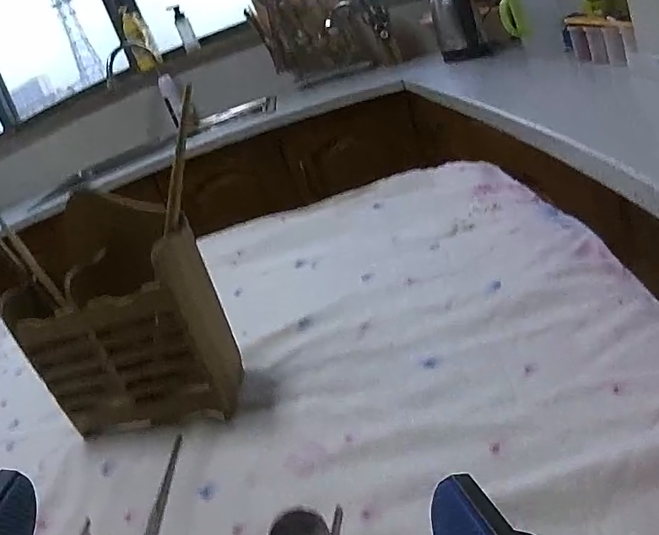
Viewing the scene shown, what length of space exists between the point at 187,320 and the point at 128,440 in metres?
0.12

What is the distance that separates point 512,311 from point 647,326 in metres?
0.11

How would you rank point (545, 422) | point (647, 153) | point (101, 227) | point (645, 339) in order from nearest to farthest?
point (545, 422) < point (645, 339) < point (101, 227) < point (647, 153)

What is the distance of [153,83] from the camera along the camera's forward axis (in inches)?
69.74

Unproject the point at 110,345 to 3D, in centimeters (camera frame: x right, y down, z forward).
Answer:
(-15.6, 5.5, 34.7)

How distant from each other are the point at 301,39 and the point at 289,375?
4.854 feet

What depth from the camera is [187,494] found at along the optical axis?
307mm

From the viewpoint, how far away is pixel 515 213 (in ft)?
1.74

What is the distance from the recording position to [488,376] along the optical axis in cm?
33.3

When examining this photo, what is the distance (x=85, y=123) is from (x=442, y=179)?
5.360 ft

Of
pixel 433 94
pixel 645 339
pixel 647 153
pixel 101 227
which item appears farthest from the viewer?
pixel 433 94

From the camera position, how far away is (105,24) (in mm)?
1811

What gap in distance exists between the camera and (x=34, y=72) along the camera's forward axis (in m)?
1.84

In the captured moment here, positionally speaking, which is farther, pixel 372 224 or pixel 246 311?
pixel 372 224

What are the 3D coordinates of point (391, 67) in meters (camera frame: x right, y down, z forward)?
(0.224, -0.663, 1.633)

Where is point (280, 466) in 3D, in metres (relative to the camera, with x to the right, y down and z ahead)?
(-0.029, 0.126, 0.313)

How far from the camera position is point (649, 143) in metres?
0.48

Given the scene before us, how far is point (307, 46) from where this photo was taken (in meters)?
1.63

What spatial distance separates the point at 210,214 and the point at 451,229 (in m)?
1.00

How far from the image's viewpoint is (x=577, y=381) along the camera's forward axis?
30.2cm

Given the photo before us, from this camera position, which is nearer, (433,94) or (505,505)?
(505,505)

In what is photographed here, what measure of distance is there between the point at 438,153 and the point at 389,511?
109.5cm
